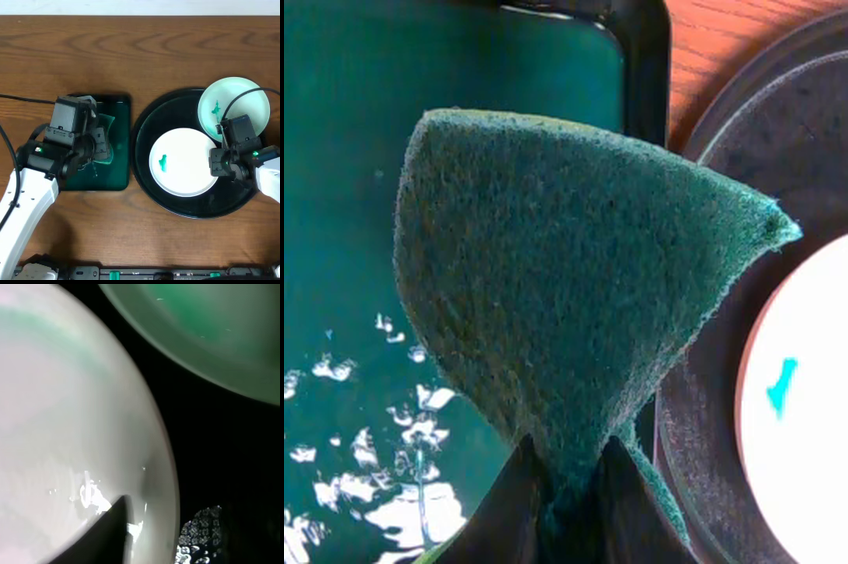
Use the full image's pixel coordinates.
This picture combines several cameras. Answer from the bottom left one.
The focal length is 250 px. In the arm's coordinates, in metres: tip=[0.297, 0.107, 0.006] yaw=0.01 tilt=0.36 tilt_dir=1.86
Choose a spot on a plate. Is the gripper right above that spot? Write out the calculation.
Plate: pixel (19, 424)
Where the gripper would land: (172, 507)
Offset right in the picture ≈ -0.069 m
Offset up in the picture ≈ 0.033 m
Picture right, in the arm's axes = (cos(yaw), sin(yaw)) = (cos(0.01), sin(0.01)) = (1.000, 0.010)
Picture up, in the arm's axes = (-sin(yaw), cos(yaw)) = (-0.010, 1.000)
Move = offset right × picture right + offset up × picture up = -0.069 × (1.000, 0.010) + 0.033 × (-0.010, 1.000) = (-0.069, 0.032) m
Target = tip + move = (0.297, 0.107) + (-0.069, 0.032) = (0.228, 0.139) m
Distance to move = √((-0.069)² + 0.032²) = 0.076 m
Lined up (within 0.02 m)? 0.076 ≥ 0.02, so no
